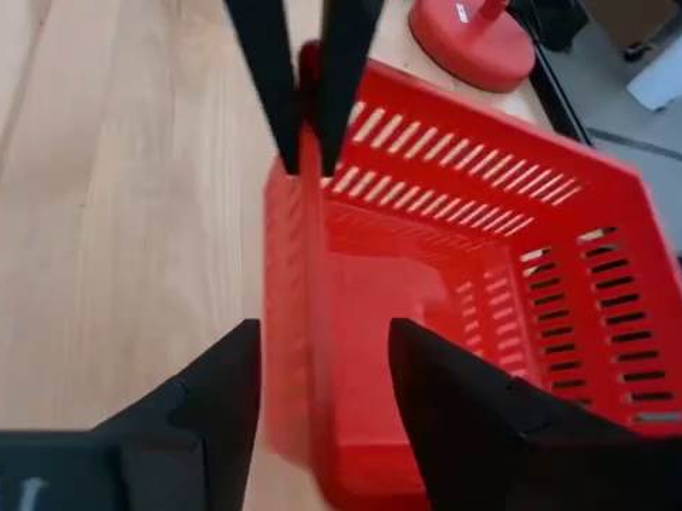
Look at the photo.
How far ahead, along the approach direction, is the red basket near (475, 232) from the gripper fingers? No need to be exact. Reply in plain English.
Around 11 centimeters forward.
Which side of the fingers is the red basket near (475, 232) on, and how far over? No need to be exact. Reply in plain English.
Around 8 centimeters to the right.
